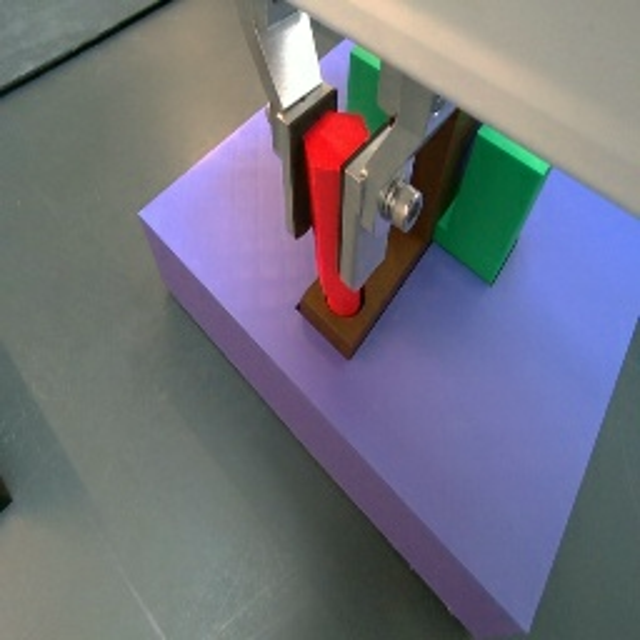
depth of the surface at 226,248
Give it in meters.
around 0.21 m

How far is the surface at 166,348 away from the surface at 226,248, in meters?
around 0.07 m

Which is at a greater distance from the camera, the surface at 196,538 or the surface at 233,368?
the surface at 233,368

